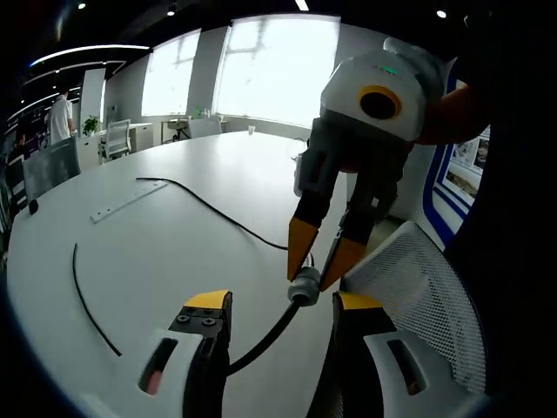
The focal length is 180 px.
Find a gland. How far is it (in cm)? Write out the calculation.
Pixel: (305, 282)
Edges: (288, 284), (318, 287)
Size in pixels = √((318 - 288)² + (287 - 284)²) = 30 px
True size ≈ 2.1 cm
Depth = focal length · true size / size in pixels = 180 · 2.1 / 30 = 12.6 cm
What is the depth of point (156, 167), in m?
0.656
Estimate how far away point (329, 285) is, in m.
0.131
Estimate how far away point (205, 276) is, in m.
0.276
